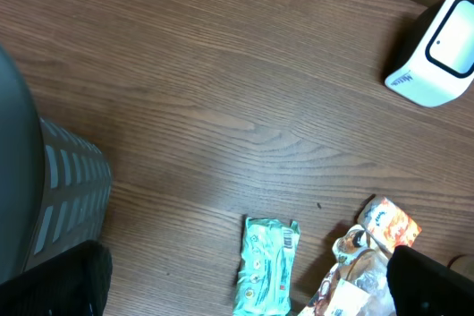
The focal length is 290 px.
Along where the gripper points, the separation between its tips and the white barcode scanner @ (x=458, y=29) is 32.1 centimetres.
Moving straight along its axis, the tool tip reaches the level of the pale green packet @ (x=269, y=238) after 21.4 centimetres.
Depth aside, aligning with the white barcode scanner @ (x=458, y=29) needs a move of 26.4 centimetres to the right and 5.5 centimetres up.
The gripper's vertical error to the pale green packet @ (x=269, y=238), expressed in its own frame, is 18.4 centimetres down.
